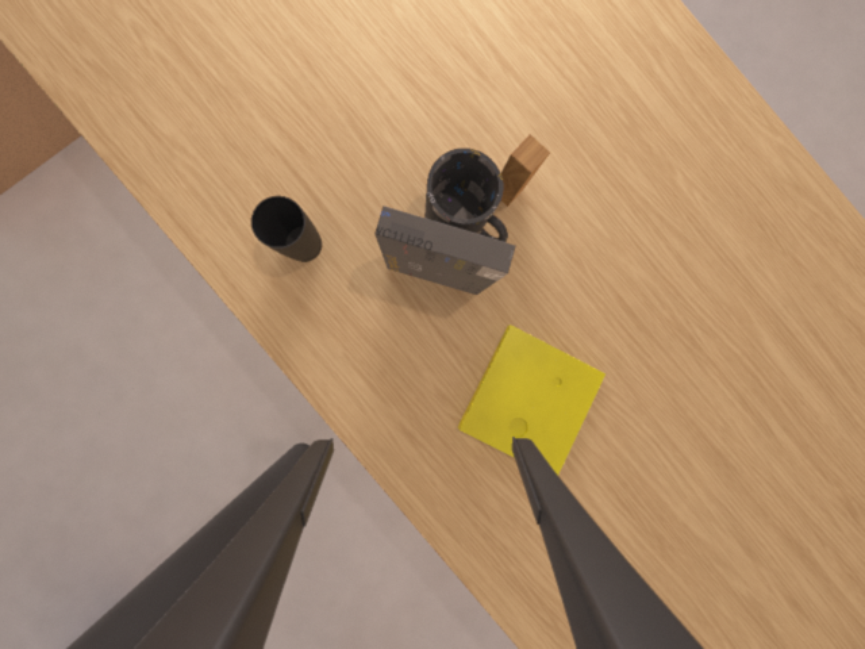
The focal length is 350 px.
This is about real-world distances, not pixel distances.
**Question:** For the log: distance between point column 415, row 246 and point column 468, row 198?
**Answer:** 0.179 m

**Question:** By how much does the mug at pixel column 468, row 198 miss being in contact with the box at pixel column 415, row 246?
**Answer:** 0.025 m

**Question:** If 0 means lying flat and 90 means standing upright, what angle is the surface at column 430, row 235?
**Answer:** 0°

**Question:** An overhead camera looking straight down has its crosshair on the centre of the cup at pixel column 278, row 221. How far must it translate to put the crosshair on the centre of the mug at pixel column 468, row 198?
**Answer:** 0.187 m

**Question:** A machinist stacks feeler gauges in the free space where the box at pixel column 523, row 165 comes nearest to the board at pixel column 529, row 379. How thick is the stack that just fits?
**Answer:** 0.147 m

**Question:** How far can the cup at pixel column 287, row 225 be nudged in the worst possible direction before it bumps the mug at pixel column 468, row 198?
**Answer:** 0.123 m

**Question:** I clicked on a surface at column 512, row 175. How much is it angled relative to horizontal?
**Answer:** 90°

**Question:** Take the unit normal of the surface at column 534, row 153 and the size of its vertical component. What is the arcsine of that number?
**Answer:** 90°

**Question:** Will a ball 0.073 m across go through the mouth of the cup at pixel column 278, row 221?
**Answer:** No

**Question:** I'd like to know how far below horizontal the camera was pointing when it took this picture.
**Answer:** 86°

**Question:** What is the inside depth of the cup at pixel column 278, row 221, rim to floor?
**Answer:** 0.079 m

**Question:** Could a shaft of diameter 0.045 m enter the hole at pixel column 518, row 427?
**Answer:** No

